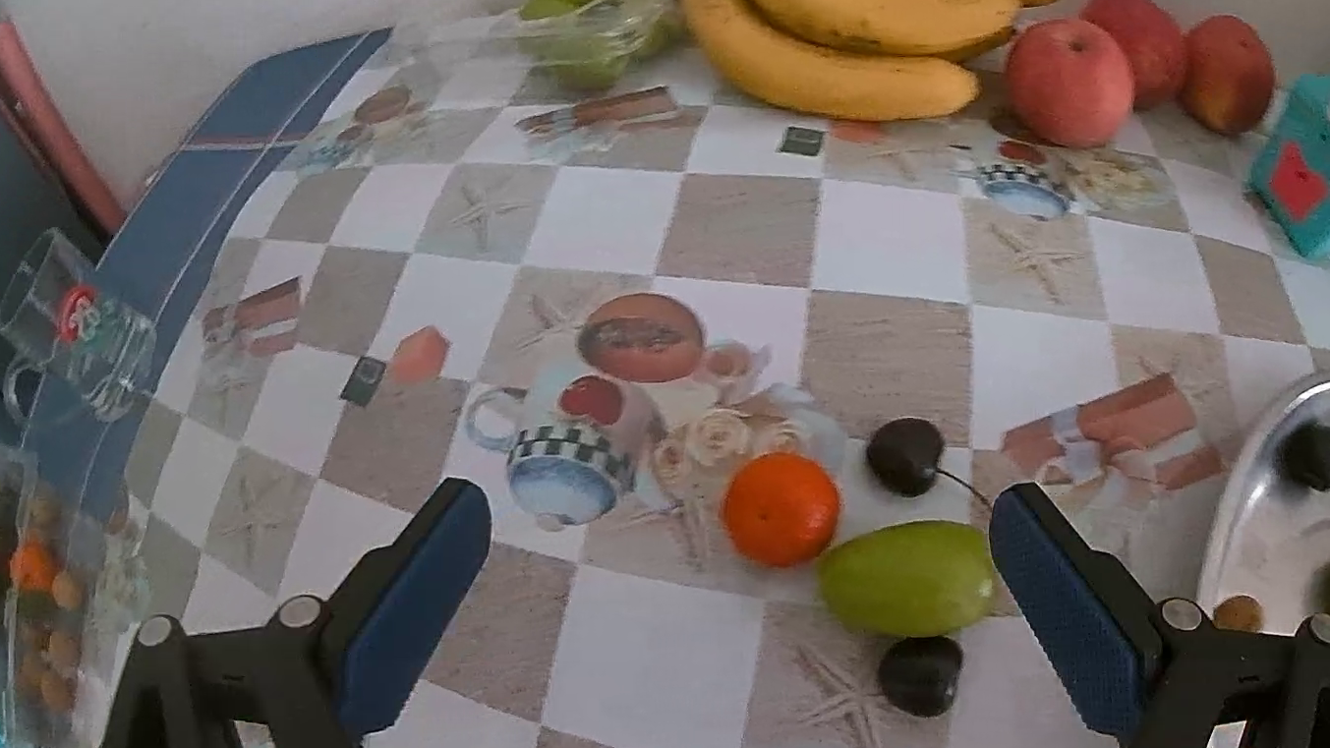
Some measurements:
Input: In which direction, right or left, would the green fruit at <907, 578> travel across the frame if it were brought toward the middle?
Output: left
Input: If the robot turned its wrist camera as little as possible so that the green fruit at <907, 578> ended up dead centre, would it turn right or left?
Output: right
